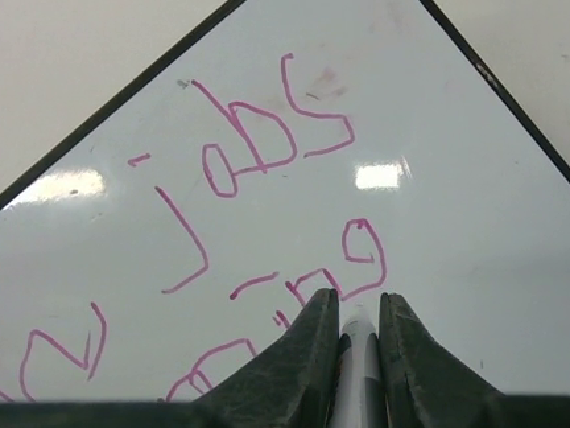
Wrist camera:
depth separation pixel (x=380, y=15) to pixel (x=164, y=12): 297 millimetres
pixel (x=470, y=115) z distance from camera: 289 millimetres
estimated depth of pixel (x=513, y=231): 289 millimetres
pixel (x=492, y=192) z-depth: 289 millimetres
pixel (x=520, y=366) depth value: 288 millimetres
